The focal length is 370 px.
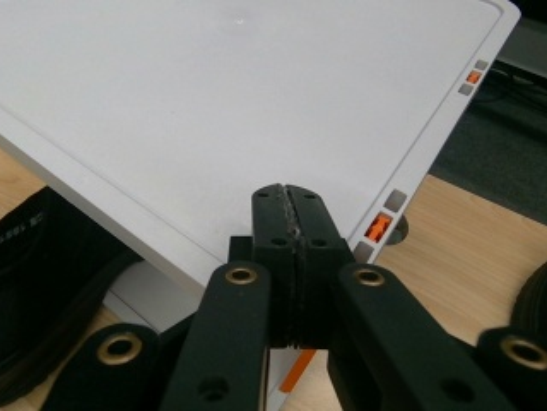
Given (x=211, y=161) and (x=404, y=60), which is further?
(x=404, y=60)

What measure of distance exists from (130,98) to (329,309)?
12.2 centimetres

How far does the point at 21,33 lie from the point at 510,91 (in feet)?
6.185

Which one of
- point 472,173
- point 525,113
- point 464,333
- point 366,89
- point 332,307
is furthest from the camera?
point 525,113

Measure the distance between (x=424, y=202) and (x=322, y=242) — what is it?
1.005ft

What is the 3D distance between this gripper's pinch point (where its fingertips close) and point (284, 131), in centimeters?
4.8

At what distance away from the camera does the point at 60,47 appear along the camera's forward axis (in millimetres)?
169

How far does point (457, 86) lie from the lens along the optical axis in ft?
0.568

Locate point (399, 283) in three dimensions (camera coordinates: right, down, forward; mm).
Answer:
(23, 14, 70)

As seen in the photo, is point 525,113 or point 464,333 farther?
point 525,113

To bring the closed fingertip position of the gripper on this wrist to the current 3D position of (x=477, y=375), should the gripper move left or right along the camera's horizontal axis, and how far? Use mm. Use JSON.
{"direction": "right", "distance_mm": 23}

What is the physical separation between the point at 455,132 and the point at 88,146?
59.79 inches

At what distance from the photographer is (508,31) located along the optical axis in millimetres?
213

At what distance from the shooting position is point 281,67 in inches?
6.90

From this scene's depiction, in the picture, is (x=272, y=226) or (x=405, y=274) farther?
(x=405, y=274)

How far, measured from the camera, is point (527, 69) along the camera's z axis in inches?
51.61

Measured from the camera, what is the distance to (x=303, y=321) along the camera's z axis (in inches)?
3.08

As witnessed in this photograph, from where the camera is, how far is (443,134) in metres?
0.149

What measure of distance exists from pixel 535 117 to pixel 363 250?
1.789m

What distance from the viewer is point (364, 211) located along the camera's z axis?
0.370 feet

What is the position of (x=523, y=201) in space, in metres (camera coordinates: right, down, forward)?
(0.807, -0.014, 1.241)

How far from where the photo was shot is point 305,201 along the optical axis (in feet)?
0.319

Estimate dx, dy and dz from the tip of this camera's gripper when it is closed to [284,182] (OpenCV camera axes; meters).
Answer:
(0.001, -0.014, 0.011)

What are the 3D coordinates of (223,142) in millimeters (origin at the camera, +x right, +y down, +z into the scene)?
(-19, -23, 135)

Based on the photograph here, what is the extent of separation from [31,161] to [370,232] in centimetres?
11.5

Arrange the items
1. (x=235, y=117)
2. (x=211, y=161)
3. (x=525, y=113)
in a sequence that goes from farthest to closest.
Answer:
(x=525, y=113)
(x=235, y=117)
(x=211, y=161)

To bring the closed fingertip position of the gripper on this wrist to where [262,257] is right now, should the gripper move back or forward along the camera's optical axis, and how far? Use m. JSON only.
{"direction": "back", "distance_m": 0.035}
